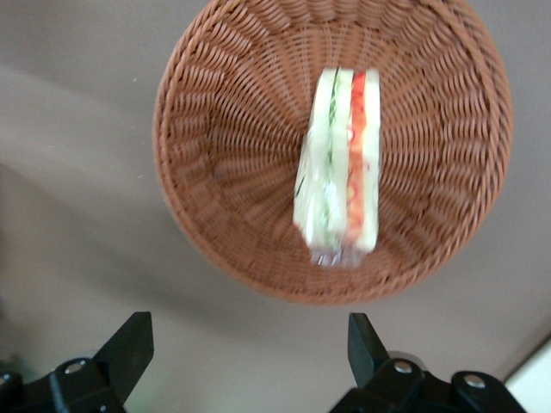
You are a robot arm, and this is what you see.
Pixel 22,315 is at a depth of 0.470 m.
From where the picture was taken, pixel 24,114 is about 0.354 m away.
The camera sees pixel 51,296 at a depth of 0.450 m.
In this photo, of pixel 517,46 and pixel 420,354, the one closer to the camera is pixel 517,46.
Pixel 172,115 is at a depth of 0.287 m.
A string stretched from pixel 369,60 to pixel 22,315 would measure 0.551 m.
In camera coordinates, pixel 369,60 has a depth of 0.285 m.
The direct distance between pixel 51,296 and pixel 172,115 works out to 0.336 m.
